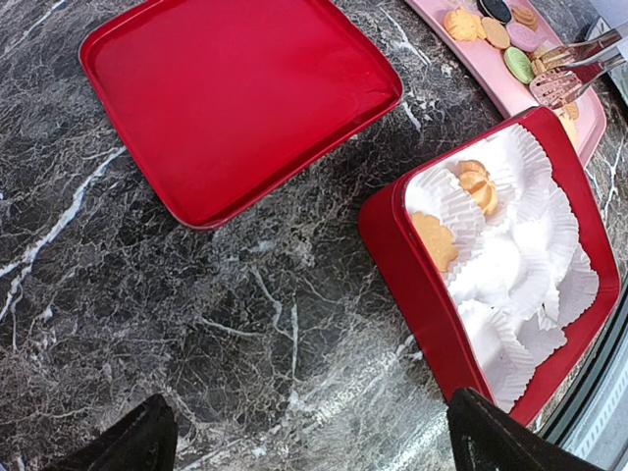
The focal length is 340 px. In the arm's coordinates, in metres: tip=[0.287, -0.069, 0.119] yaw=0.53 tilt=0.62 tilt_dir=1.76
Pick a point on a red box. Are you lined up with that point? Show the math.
Red box: at (399, 254)
Spot straight below the gripper: (271, 354)
Error right in the image ≈ 0.066 m
Error up in the image ≈ 0.057 m
Image right, in the arm's axes = (cos(yaw), sin(yaw)) = (cos(0.53), sin(0.53)) = (0.863, 0.506)
Image up, in the arm's axes = (-sin(yaw), cos(yaw)) = (-0.506, 0.863)
Move = error right × image right + error up × image up = 0.066 × (0.863, 0.506) + 0.057 × (-0.506, 0.863) = (0.028, 0.083) m
Target = tip + move = (0.287, -0.069) + (0.028, 0.083) = (0.315, 0.014) m
Distance to move = √(0.028² + 0.083²) = 0.088 m
Lined up (within 0.02 m)? 0.088 ≥ 0.02, so no
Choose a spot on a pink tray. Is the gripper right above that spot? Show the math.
Pink tray: at (481, 58)
Spot straight below the gripper: (271, 354)
Error right in the image ≈ 0.199 m
Error up in the image ≈ 0.250 m
Image right, in the arm's axes = (cos(yaw), sin(yaw)) = (cos(0.53), sin(0.53)) = (0.863, 0.506)
Image up, in the arm's axes = (-sin(yaw), cos(yaw)) = (-0.506, 0.863)
Move = error right × image right + error up × image up = 0.199 × (0.863, 0.506) + 0.250 × (-0.506, 0.863) = (0.045, 0.316) m
Target = tip + move = (0.287, -0.069) + (0.045, 0.316) = (0.332, 0.247) m
Distance to move = √(0.045² + 0.316²) = 0.319 m
Lined up (within 0.02 m)? 0.319 ≥ 0.02, so no
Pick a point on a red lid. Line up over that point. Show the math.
Red lid: at (226, 95)
Spot straight below the gripper: (271, 354)
Error right in the image ≈ -0.032 m
Error up in the image ≈ 0.167 m
Image right, in the arm's axes = (cos(yaw), sin(yaw)) = (cos(0.53), sin(0.53)) = (0.863, 0.506)
Image up, in the arm's axes = (-sin(yaw), cos(yaw)) = (-0.506, 0.863)
Move = error right × image right + error up × image up = -0.032 × (0.863, 0.506) + 0.167 × (-0.506, 0.863) = (-0.112, 0.128) m
Target = tip + move = (0.287, -0.069) + (-0.112, 0.128) = (0.175, 0.059) m
Distance to move = √((-0.112)² + 0.128²) = 0.170 m
Lined up already (within 0.02 m)? 0.170 ≥ 0.02, so no
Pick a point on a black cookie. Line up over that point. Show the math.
Black cookie: at (500, 14)
Spot straight below the gripper: (271, 354)
Error right in the image ≈ 0.245 m
Error up in the image ≈ 0.323 m
Image right, in the arm's axes = (cos(yaw), sin(yaw)) = (cos(0.53), sin(0.53)) = (0.863, 0.506)
Image up, in the arm's axes = (-sin(yaw), cos(yaw)) = (-0.506, 0.863)
Move = error right × image right + error up × image up = 0.245 × (0.863, 0.506) + 0.323 × (-0.506, 0.863) = (0.048, 0.403) m
Target = tip + move = (0.287, -0.069) + (0.048, 0.403) = (0.335, 0.334) m
Distance to move = √(0.048² + 0.403²) = 0.406 m
Lined up already (within 0.02 m)? 0.406 ≥ 0.02, so no
